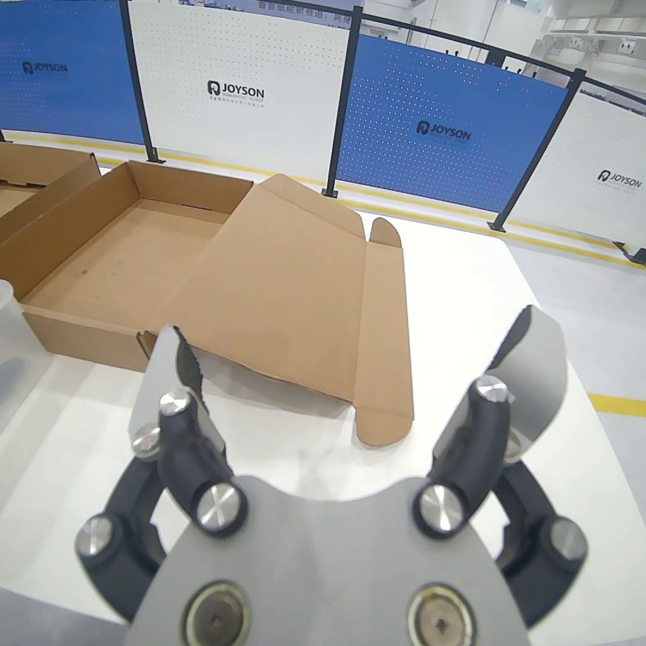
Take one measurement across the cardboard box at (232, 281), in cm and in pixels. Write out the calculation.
Physical size ≈ 48.6 cm
Endpoints: (30, 223), (407, 333)
Size in pixels = √((407 - 30)² + (333 - 223)²) = 393 px
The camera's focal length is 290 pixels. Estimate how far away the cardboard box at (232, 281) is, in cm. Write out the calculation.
Distance from the camera = focal length · physical size / size in pixels = 290 · 48.6 / 393 = 35.9 cm
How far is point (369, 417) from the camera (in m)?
0.29
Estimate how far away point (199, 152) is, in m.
2.35
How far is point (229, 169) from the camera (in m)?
2.36
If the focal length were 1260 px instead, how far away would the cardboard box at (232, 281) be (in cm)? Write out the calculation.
Distance from the camera = focal length · physical size / size in pixels = 1260 · 48.6 / 393 = 155.8 cm
